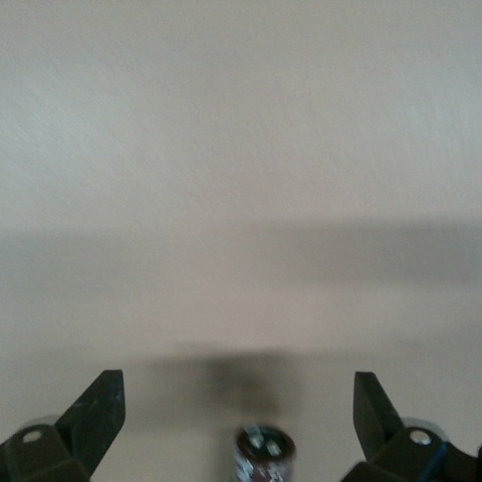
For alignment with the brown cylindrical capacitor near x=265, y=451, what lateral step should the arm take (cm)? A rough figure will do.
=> right: 1 centimeter
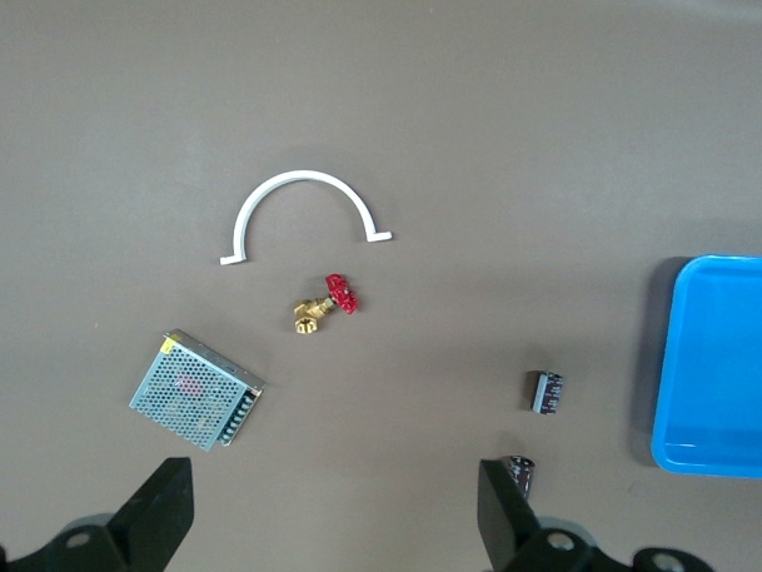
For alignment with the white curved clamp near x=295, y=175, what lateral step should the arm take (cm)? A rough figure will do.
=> left: 7 centimeters
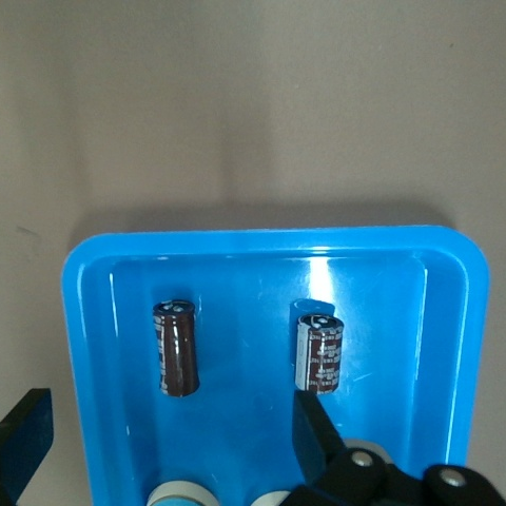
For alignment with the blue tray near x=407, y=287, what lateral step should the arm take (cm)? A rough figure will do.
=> right: 15 centimeters
